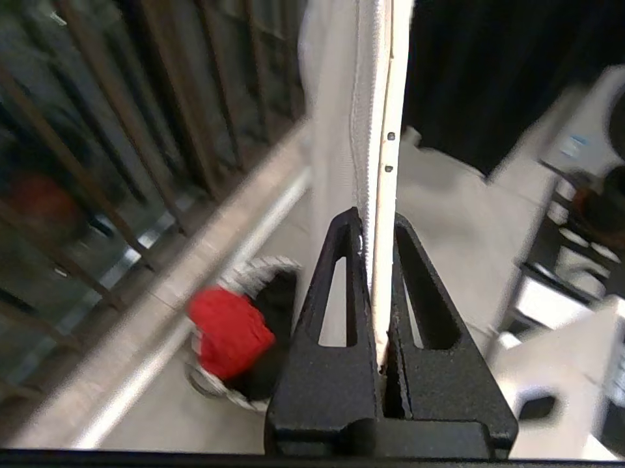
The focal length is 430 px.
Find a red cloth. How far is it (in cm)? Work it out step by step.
Pixel: (236, 337)
Endpoints: (202, 291), (248, 368)
Size in the image = sqrt((248 - 202)^2 + (368 - 291)^2) = 90 px
Physical size ≈ 21.4 cm
Depth = focal length * physical size / size in the image = 430 * 21.4 / 90 = 102.2 cm
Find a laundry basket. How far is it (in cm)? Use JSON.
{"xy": [245, 280], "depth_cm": 110.7}
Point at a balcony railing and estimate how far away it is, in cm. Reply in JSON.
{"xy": [106, 106], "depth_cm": 77.8}
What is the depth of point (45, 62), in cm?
64.1
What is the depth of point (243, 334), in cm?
100.2
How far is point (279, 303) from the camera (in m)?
1.066
